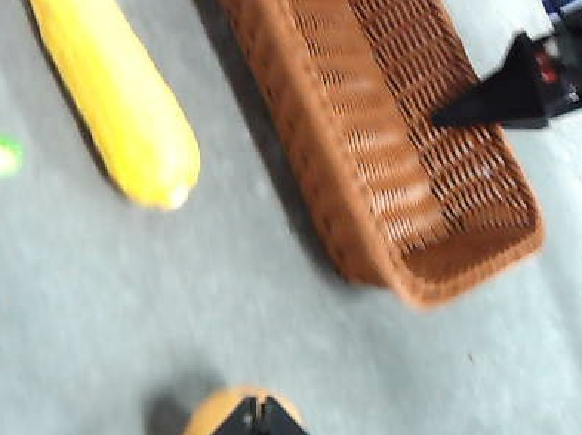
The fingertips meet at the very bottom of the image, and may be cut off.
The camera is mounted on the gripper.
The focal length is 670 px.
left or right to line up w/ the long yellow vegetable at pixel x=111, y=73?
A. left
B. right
A.
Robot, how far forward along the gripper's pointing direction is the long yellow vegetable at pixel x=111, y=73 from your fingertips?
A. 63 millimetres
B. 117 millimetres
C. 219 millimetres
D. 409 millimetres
C.
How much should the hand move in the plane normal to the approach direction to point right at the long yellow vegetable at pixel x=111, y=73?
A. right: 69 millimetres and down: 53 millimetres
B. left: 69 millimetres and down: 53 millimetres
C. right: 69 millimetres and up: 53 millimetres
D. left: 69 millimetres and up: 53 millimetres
D.
